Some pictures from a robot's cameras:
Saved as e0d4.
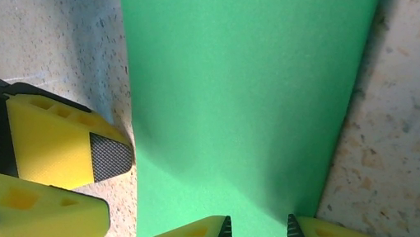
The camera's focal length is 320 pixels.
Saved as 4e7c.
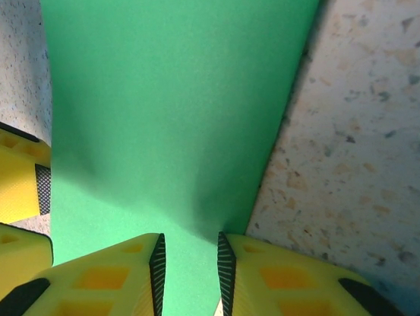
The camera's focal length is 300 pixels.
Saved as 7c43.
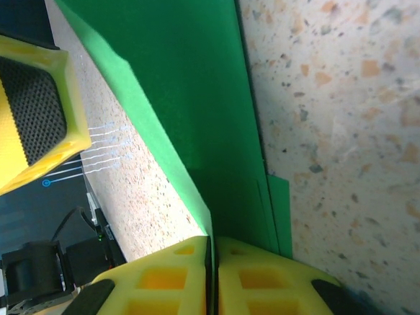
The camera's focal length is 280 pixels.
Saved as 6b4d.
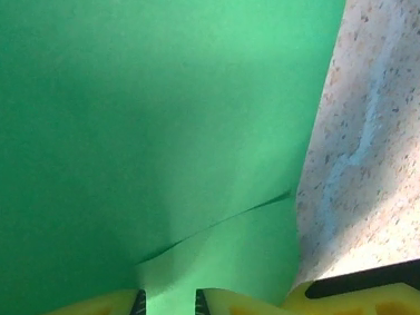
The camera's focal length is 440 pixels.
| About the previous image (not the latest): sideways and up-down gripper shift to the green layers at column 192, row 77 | 0.005 meters to the left / 0.055 meters up. |
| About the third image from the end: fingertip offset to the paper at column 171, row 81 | 0.007 meters to the left / 0.047 meters up / 0.021 meters forward. |
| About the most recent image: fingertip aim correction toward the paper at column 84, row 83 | 0.013 meters to the left / 0.052 meters up. |
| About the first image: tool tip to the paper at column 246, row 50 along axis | 0.020 meters. |
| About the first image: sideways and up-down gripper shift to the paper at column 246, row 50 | 0.004 meters to the left / 0.047 meters up. |
